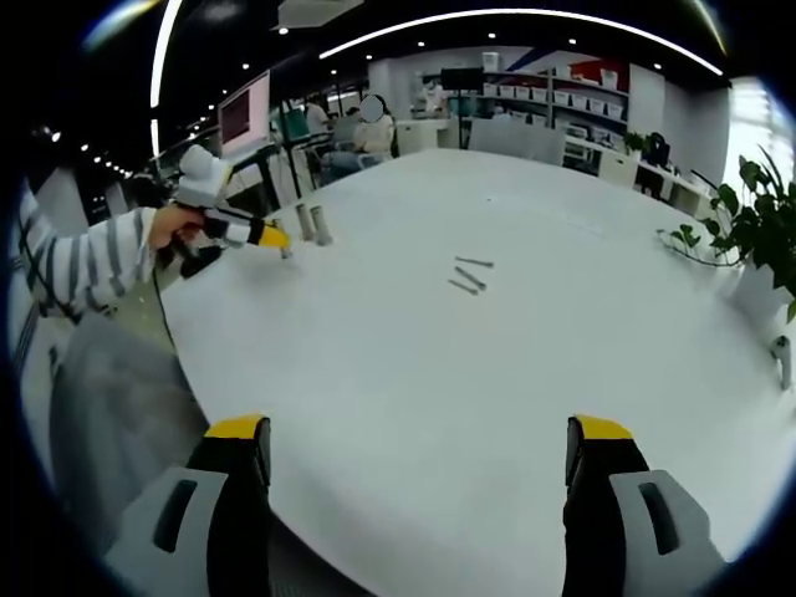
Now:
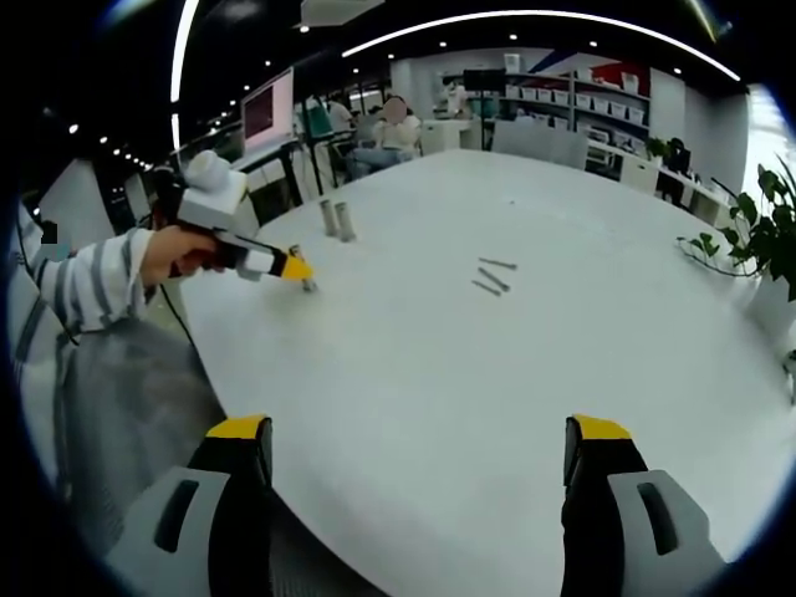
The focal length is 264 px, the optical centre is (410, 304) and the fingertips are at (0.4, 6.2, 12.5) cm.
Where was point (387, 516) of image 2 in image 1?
[379, 518]
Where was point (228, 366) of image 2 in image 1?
[211, 368]
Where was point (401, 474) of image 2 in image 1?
[389, 475]
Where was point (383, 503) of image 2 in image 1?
[374, 504]
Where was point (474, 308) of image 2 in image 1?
[454, 307]
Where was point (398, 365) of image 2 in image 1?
[378, 366]
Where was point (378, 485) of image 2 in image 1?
[368, 487]
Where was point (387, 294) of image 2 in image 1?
[365, 295]
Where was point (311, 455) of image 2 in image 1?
[303, 456]
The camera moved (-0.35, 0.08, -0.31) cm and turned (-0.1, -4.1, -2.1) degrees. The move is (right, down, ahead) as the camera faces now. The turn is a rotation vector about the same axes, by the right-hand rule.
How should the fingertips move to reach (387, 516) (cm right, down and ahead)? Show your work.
In image 1: (379, 518)
Lens distortion: too large to triangulate
Depth ≈ 13.6 cm
Right of the camera ≈ -1.6 cm
Down from the camera ≈ 14.4 cm
From the fingertips = (right, down, depth) - fingertips = (-1.6, 14.4, 13.6) - (0.4, 6.2, 12.5) = (-2.0, 8.2, 1.1) cm
Between the fingers? no
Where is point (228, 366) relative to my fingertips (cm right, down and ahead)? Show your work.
In image 1: (211, 368)
Lens distortion: too large to triangulate
Depth ≈ 24.5 cm
Right of the camera ≈ -21.0 cm
Down from the camera ≈ 7.1 cm
From the fingertips = (right, down, depth) - fingertips = (-21.0, 7.1, 24.5) - (0.4, 6.2, 12.5) = (-21.4, 0.9, 12.0) cm
Between the fingers? no
